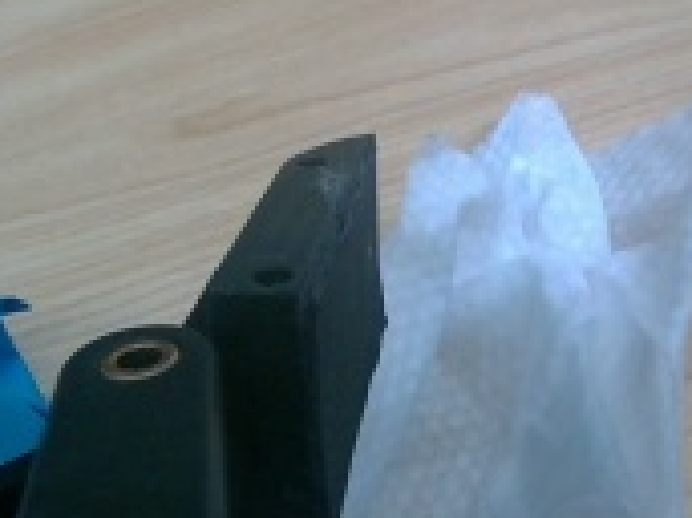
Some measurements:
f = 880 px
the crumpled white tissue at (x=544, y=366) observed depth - 0.154 meters.
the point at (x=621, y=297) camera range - 0.159 meters.
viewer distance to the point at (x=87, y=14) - 0.228 meters.
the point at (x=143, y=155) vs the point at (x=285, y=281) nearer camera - The point at (x=285, y=281).
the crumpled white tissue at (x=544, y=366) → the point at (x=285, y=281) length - 0.088 meters.
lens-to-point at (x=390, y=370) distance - 0.162 meters.
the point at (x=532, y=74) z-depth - 0.199 meters.
